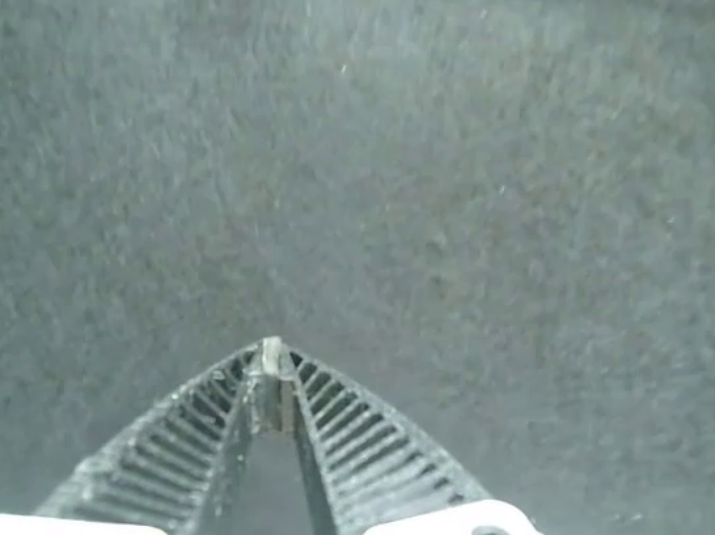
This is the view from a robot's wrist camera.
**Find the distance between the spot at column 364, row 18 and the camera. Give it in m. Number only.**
0.158

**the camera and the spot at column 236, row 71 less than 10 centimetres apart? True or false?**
false

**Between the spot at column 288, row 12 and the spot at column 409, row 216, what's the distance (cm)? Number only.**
6.4

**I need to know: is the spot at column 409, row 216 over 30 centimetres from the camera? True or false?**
false

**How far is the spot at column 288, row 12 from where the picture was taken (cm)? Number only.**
15.7

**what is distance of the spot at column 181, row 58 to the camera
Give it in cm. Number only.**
15.4

